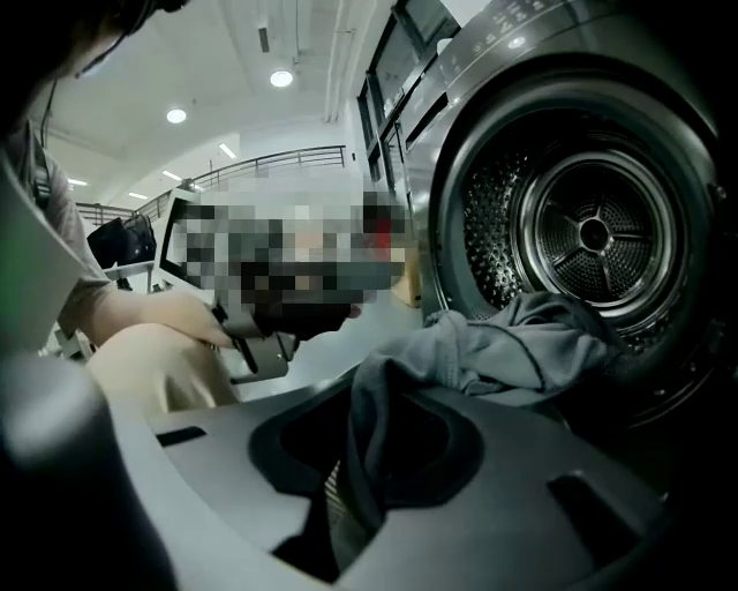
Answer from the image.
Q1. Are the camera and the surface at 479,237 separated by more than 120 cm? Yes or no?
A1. no

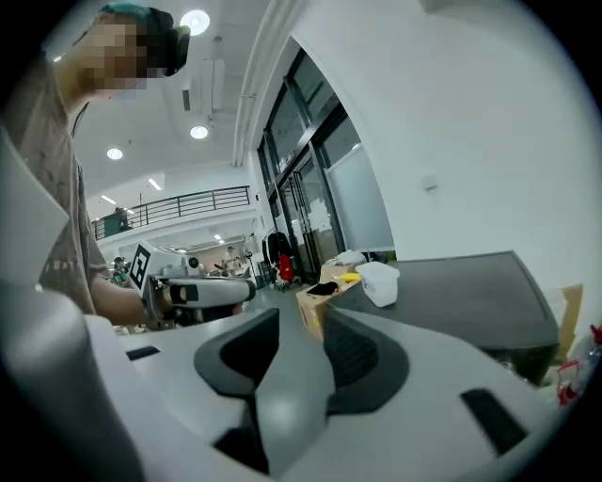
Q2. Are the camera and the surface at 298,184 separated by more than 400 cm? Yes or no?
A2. no

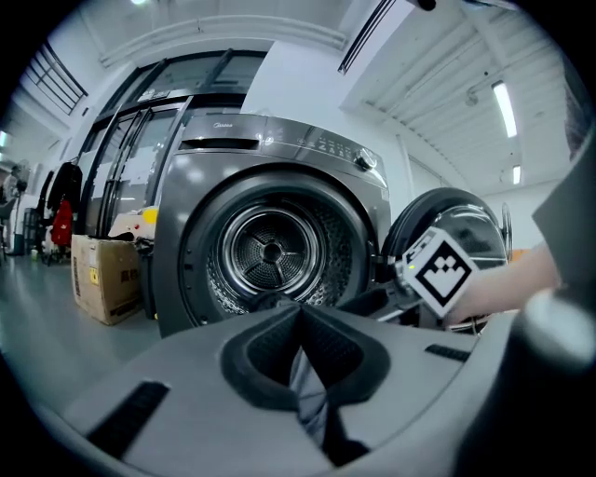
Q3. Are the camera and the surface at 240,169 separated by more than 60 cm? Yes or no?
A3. no

